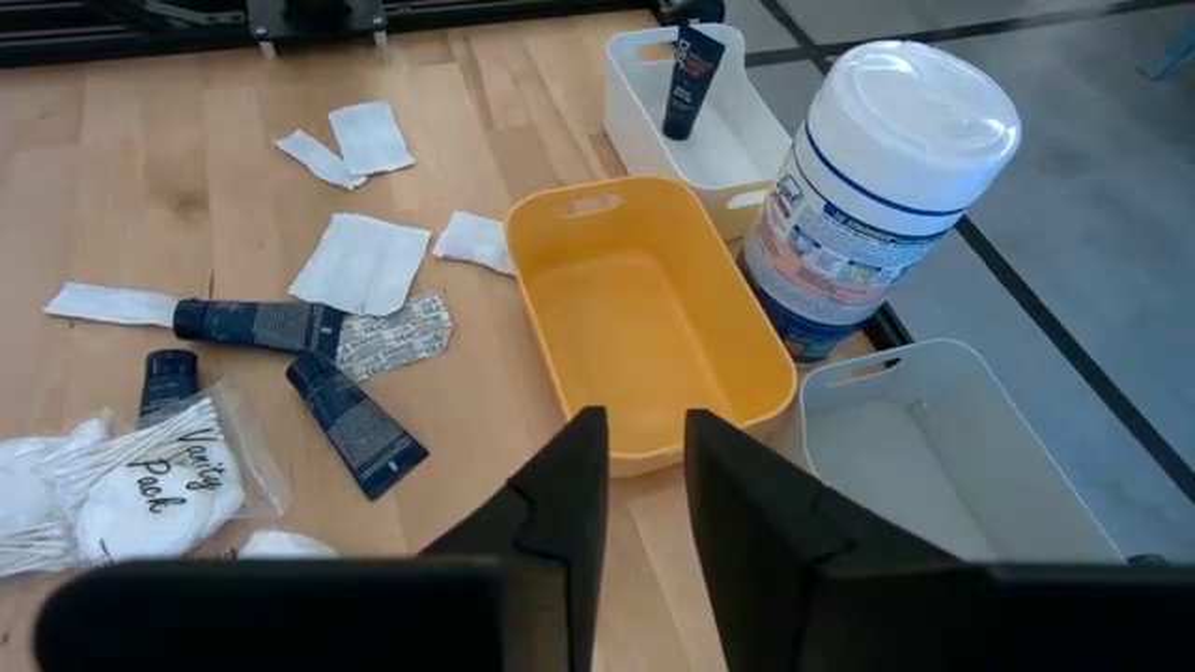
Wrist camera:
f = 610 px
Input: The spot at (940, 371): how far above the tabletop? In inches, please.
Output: 2.3 inches
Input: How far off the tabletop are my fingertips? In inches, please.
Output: 11.6 inches
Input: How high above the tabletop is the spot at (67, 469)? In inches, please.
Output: 1.0 inches
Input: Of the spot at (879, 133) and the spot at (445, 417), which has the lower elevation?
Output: The spot at (445, 417)
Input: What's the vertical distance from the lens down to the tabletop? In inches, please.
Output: 15.5 inches
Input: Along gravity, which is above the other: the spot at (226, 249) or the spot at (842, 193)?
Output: The spot at (842, 193)
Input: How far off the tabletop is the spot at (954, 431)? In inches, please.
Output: 1.2 inches
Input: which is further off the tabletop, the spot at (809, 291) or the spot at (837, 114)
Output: The spot at (837, 114)
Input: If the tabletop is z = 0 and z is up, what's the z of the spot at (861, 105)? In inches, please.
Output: 8.2 inches
